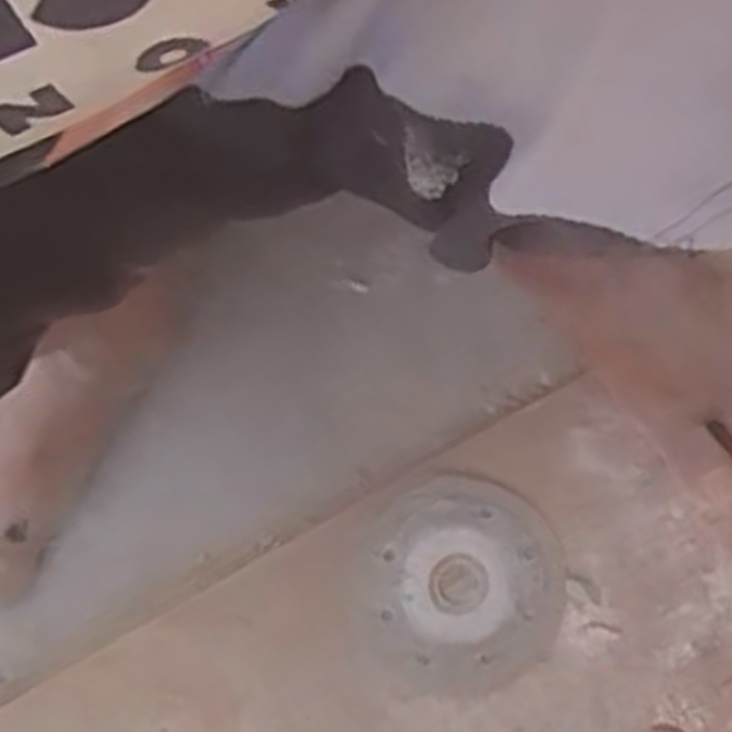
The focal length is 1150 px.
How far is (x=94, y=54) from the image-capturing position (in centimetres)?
21.8

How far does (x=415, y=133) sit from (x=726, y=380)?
0.996ft

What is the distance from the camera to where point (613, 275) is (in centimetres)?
58.0

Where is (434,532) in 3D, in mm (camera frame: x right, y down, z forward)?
(36, 83, 584)

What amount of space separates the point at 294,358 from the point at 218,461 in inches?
2.69

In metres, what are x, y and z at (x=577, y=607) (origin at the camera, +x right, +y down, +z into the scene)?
(0.105, 0.119, 0.564)

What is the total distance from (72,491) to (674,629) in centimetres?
31.4

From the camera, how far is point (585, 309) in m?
0.587

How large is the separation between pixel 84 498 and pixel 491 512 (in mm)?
210

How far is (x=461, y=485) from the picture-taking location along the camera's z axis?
0.592 metres

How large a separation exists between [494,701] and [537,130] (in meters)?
0.371

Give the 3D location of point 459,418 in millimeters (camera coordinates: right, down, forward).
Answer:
(51, 28, 616)

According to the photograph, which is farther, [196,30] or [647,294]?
[647,294]

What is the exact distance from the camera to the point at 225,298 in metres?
0.643

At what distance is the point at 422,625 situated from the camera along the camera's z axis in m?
0.573

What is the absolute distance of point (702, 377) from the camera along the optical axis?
1.847 feet

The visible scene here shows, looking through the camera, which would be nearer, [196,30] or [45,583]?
[196,30]

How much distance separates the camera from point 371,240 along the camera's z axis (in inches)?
25.78

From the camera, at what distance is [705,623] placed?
1.809 feet

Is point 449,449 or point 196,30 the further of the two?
point 449,449

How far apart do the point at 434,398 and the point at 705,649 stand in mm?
190
